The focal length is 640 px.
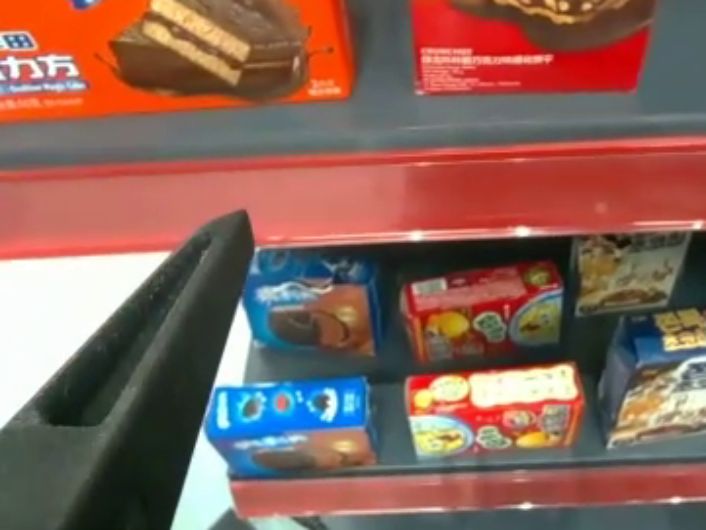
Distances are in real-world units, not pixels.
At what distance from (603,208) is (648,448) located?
40.5 centimetres

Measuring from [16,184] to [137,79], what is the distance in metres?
0.073

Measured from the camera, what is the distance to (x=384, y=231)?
11.09 inches

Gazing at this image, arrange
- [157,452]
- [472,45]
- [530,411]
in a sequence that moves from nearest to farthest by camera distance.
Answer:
[157,452] < [472,45] < [530,411]

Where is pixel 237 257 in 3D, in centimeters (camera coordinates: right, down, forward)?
(-2.1, -0.2, 12.4)

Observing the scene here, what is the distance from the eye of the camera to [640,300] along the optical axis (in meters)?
0.637

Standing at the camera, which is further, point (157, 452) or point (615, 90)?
point (615, 90)

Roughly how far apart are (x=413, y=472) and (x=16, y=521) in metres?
0.568

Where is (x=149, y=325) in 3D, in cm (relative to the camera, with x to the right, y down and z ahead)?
(-3.0, 0.9, 10.3)

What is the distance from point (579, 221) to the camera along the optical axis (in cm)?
26.7

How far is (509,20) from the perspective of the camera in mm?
244

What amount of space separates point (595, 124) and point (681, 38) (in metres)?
0.081

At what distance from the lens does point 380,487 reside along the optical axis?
0.622 meters

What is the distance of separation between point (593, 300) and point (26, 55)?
0.531 metres

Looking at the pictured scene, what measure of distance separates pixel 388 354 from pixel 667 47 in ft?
1.512

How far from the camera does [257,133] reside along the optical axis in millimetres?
285

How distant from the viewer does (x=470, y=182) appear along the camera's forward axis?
0.265m

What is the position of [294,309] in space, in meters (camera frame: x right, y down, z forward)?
(-0.057, 0.045, 0.673)

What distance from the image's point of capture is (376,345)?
2.235ft

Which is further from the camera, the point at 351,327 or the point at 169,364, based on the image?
the point at 351,327

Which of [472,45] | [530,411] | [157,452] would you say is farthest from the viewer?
[530,411]

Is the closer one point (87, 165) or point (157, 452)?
point (157, 452)

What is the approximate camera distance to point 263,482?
25.13 inches
